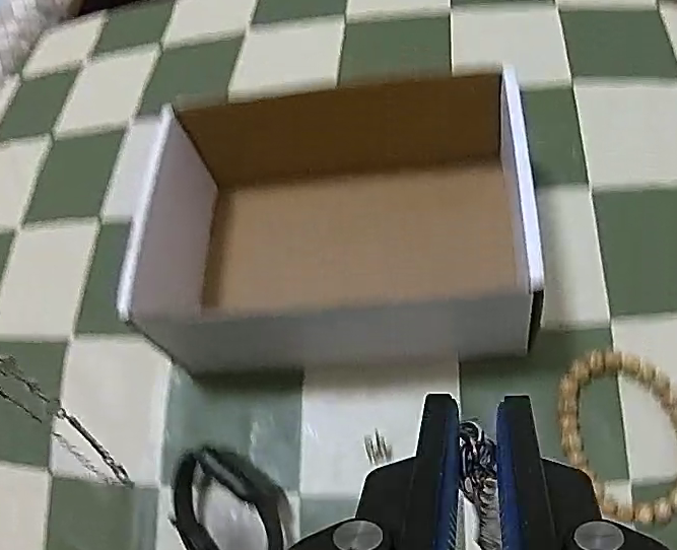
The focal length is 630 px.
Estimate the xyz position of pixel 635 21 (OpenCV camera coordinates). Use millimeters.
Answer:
(197, -176, 368)

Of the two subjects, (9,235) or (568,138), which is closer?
(568,138)

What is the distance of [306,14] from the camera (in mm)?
432

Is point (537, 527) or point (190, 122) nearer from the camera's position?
point (537, 527)

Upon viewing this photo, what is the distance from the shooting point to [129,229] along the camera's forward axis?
374mm

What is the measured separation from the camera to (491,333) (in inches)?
10.36

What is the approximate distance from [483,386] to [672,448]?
9.3cm

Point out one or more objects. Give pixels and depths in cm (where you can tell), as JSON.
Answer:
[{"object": "wooden bead bracelet", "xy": [628, 437]}, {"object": "checkered table", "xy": [644, 133], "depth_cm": 32.5}, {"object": "heavy silver chain bracelet", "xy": [476, 473]}, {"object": "black watch band", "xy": [217, 503]}, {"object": "thin silver necklace", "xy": [24, 397]}]

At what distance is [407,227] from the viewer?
0.328 m

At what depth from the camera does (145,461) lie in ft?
0.994

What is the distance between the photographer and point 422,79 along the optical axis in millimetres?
290

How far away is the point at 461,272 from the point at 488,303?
7.3 cm

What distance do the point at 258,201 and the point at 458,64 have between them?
6.01 inches

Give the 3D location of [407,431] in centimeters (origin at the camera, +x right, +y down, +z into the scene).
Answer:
(3.0, 7.2, 28.1)

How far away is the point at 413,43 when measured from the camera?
396 mm

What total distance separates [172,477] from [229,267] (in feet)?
0.383

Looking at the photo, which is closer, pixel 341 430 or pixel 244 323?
pixel 244 323

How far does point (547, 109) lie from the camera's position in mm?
347
